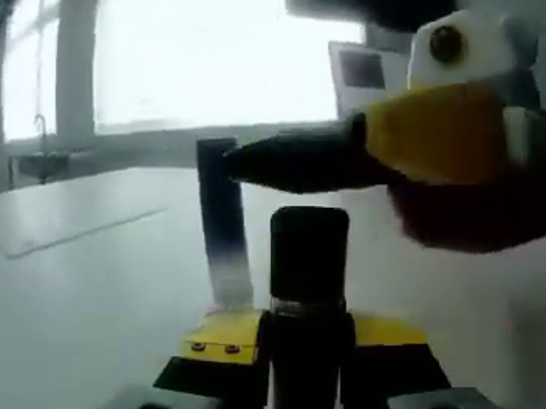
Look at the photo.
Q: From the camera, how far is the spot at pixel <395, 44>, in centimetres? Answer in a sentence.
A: The estimated depth of the spot at pixel <395, 44> from the camera is 104.0 cm.
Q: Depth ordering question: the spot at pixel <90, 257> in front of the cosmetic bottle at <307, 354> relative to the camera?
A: No
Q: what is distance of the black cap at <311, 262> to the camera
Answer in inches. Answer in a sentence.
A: The estimated depth of the black cap at <311, 262> from the camera is 3.9 in.
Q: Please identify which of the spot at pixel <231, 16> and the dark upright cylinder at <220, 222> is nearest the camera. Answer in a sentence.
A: Between the spot at pixel <231, 16> and the dark upright cylinder at <220, 222>, the one closer to the camera is the dark upright cylinder at <220, 222>.
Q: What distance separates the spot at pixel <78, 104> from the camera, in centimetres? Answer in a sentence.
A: The spot at pixel <78, 104> has a depth from the camera of 205.0 cm.
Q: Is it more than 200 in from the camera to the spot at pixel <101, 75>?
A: No
